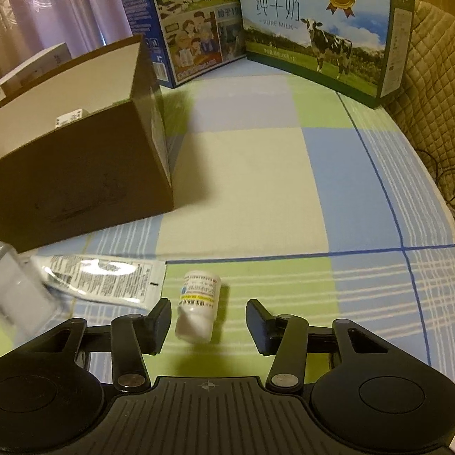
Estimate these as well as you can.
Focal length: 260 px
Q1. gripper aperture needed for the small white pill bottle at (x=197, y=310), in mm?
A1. 26mm

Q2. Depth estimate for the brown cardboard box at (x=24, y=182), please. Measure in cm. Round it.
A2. 17cm

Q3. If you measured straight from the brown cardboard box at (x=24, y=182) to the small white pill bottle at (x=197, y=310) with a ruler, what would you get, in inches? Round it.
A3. 7in

